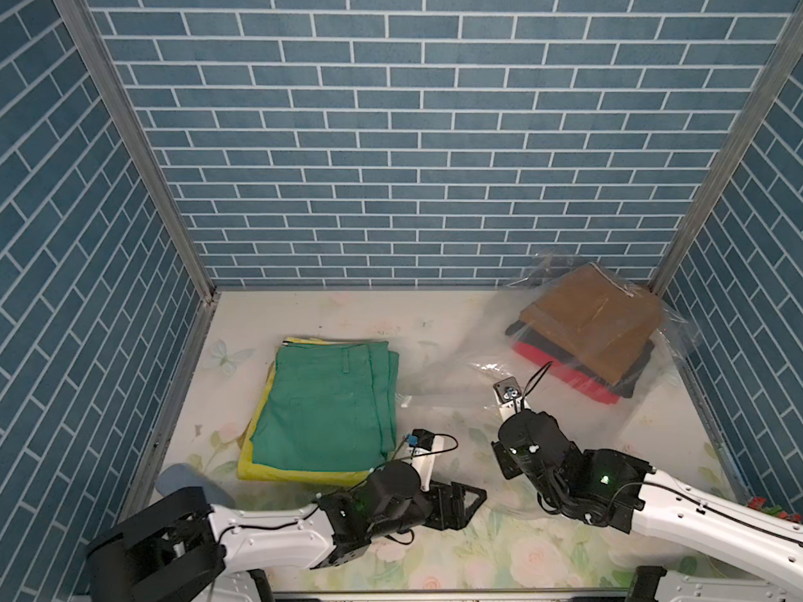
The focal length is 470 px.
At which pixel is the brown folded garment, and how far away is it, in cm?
(589, 314), 107.6 cm
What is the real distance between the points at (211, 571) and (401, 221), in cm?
84.6
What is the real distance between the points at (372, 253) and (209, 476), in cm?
62.3
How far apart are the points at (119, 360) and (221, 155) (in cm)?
45.9
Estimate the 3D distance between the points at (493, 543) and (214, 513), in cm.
52.8
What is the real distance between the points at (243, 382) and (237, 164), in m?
0.47
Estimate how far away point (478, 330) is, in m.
1.15
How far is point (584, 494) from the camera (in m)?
0.54
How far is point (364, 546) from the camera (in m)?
0.64
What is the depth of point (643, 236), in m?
1.15
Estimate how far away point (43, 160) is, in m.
0.72
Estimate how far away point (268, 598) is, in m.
0.66
